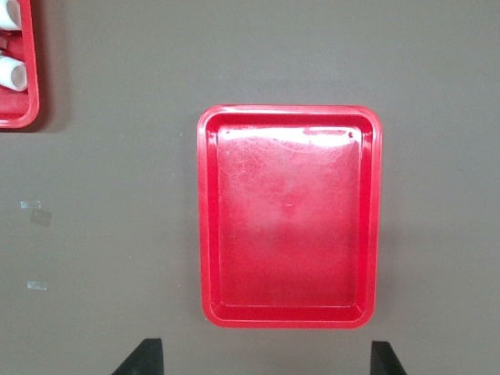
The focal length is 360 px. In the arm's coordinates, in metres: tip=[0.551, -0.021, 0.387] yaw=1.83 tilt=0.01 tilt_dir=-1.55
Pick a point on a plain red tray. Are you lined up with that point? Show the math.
Plain red tray: pixel (289, 219)
Going straight down, the gripper lands at: (287, 229)
Offset right in the image ≈ 0.003 m
Offset up in the image ≈ 0.017 m
Image right, in the arm's axes = (cos(yaw), sin(yaw)) = (cos(1.83), sin(1.83)) = (-0.256, 0.967)
Image up, in the arm's axes = (-sin(yaw), cos(yaw)) = (-0.967, -0.256)
Move = offset right × image right + offset up × image up = 0.003 × (-0.256, 0.967) + 0.017 × (-0.967, -0.256) = (-0.017, -0.001) m
New position = tip + move = (0.551, -0.021) + (-0.017, -0.001) = (0.534, -0.022) m
Distance to move = √((-0.017)² + (-0.001)²) = 0.017 m
Lined up (within 0.02 m)? 0.017 < 0.02, so yes
